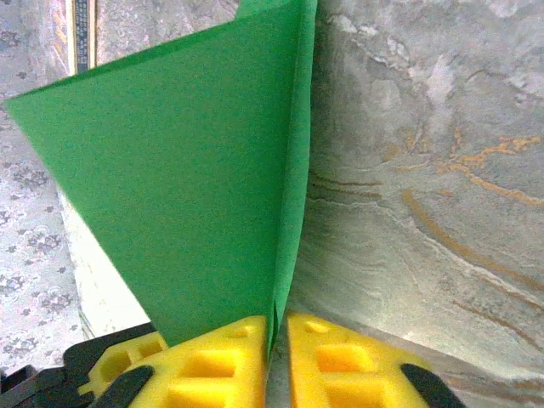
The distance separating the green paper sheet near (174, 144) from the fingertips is 57 mm.
